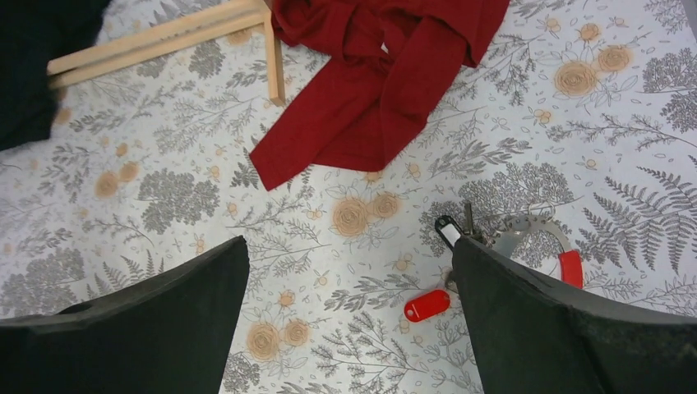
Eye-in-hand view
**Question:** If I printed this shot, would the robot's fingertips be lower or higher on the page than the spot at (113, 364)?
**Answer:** higher

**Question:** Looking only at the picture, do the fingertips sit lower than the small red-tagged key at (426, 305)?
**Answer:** no

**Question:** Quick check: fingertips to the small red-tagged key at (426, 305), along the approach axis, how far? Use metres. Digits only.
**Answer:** 0.067

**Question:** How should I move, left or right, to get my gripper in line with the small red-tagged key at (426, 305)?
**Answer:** right

